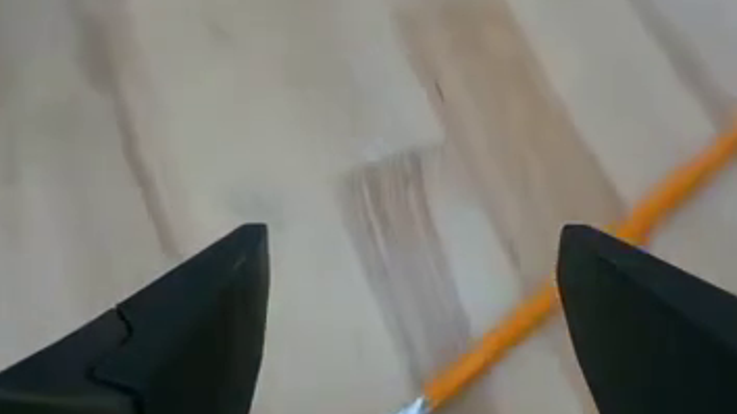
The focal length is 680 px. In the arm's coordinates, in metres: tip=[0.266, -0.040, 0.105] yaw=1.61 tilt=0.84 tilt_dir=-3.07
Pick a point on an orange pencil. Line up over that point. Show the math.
Orange pencil: at (690, 177)
Going straight down, the gripper lands at: (402, 370)
Gap right in the image ≈ 0.103 m
Gap up in the image ≈ 0.062 m
Image right, in the arm's axes = (cos(yaw), sin(yaw)) = (cos(1.61), sin(1.61)) = (-0.039, 0.999)
Image up, in the arm's axes = (-sin(yaw), cos(yaw)) = (-0.999, -0.039)
Move = gap right × image right + gap up × image up = 0.103 × (-0.039, 0.999) + 0.062 × (-0.999, -0.039) = (-0.066, 0.100) m
New position = tip + move = (0.266, -0.040) + (-0.066, 0.100) = (0.200, 0.060) m
Length of the move = √((-0.066)² + 0.100²) = 0.120 m
Lined up already (within 0.02 m)? 0.120 ≥ 0.02, so no
